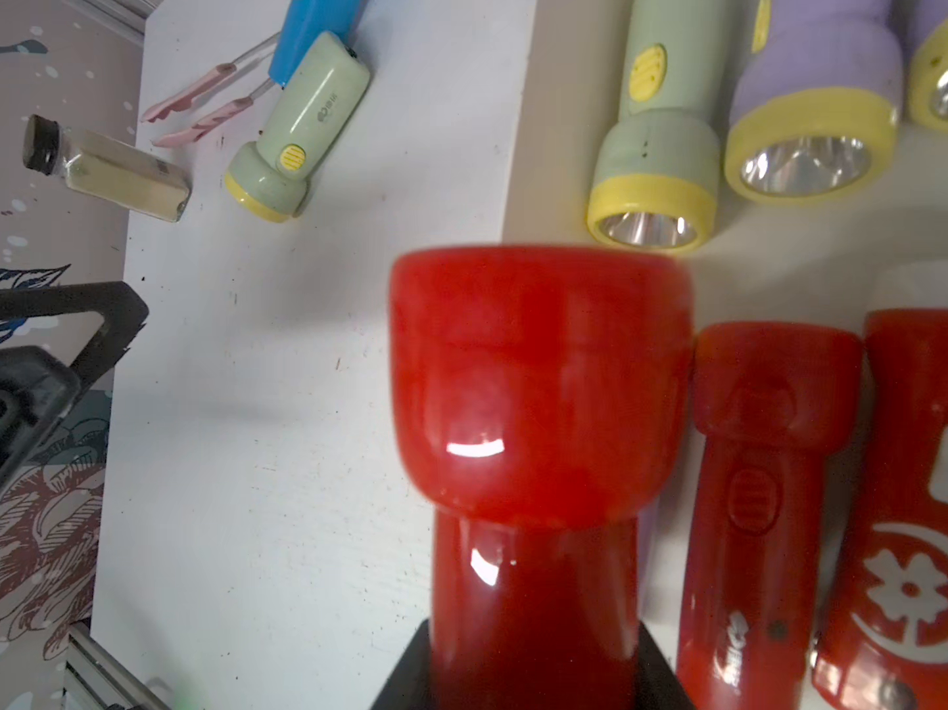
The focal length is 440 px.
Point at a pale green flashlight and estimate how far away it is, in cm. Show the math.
Pixel: (269, 171)
Endpoints: (250, 211), (343, 45)
Span in pixels = sqrt((343 - 250)^2 + (211 - 45)^2) = 190 px
Physical span ≈ 11.9 cm
Depth = focal length * physical span / span in pixels = 440 * 11.9 / 190 = 27.6 cm
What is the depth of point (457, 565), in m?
0.072
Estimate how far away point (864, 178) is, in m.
0.138
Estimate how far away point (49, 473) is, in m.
0.528
